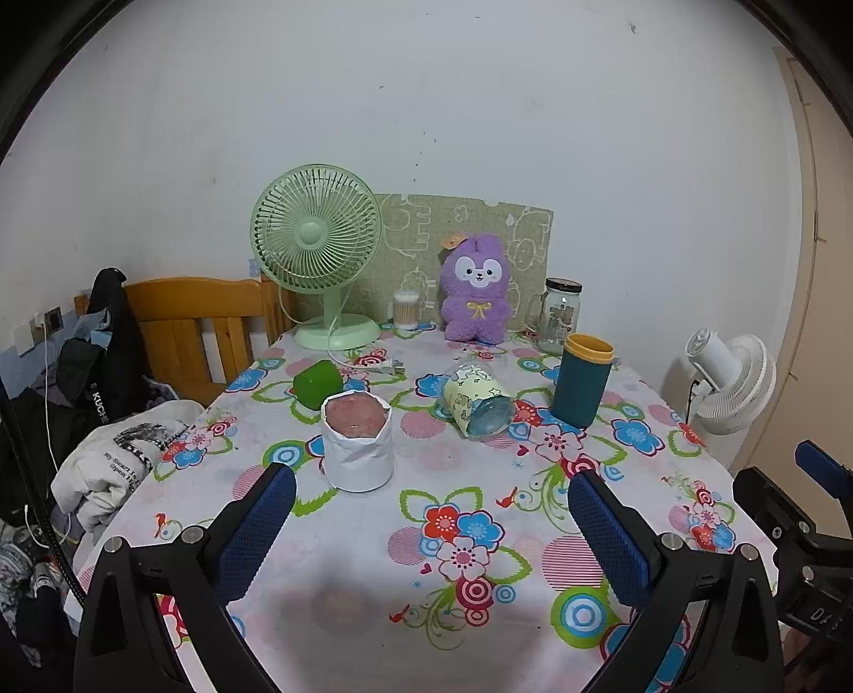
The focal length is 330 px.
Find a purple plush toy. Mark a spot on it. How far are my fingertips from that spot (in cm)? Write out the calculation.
Where the fingertips would meet: at (429, 457), depth ≈ 13.1 cm
Purple plush toy: at (475, 273), depth ≈ 61.8 cm
Forward = object depth − fingertip depth = 61.8 − 13.1 = 48.7 cm
Right of the fingertips ≈ 8.9 cm
Down from the fingertips ≈ -22.8 cm
Distance = √(forward² + right² + down²) = √(48.7² + 8.9² + (-22.8)²) = 54.5 cm
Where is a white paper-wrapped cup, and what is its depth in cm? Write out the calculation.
Location: (356, 465)
Edge pixels: (323, 443), (392, 440)
Size in pixels = √((392 − 323)² + (443 − 440)²) = 69 px
Actual size ≈ 6.1 cm
Depth = focal length × actual size ÷ size in pixels = 330 × 6.1 ÷ 69 = 29.2 cm
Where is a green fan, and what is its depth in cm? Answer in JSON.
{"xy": [315, 220], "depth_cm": 44.7}
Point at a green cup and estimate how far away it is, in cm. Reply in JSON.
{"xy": [321, 381], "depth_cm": 40.2}
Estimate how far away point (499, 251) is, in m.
0.643
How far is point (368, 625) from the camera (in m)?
0.172
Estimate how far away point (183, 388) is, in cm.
79.8
